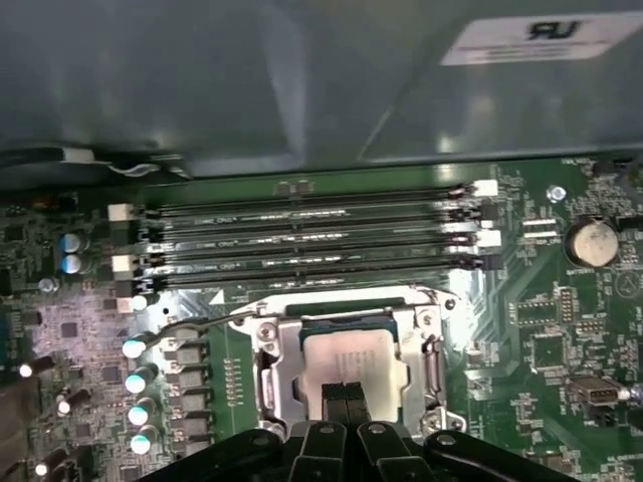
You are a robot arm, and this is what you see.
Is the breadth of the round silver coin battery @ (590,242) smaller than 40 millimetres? yep
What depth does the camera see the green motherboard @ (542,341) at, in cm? 18.1 centimetres
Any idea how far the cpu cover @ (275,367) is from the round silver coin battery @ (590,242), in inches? 5.8 inches
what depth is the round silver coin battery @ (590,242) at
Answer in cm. 17.5 centimetres
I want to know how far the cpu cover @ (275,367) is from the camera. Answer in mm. 168 millimetres
